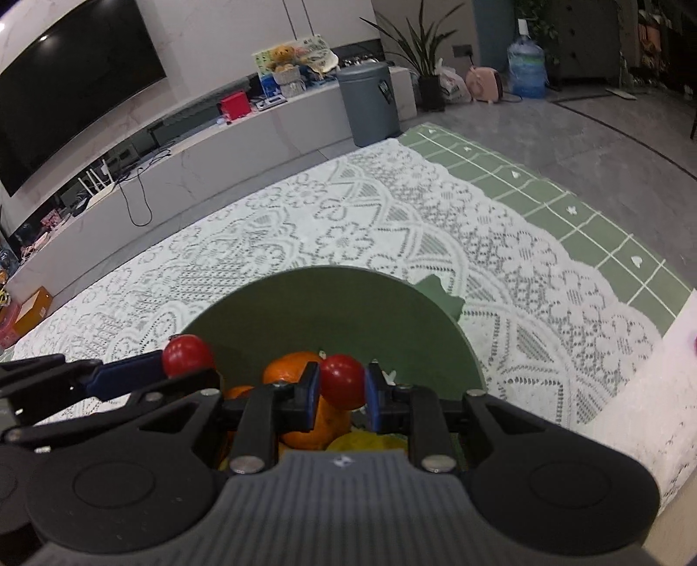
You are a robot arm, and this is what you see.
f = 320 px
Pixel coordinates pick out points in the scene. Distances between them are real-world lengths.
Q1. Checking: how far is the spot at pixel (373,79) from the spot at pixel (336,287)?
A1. 138.8cm.

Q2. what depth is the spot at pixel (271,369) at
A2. 21.0cm.

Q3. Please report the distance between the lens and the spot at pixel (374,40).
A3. 149.0cm.

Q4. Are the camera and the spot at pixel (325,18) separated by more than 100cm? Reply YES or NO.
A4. YES.

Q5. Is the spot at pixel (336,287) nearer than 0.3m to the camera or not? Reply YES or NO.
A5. YES.

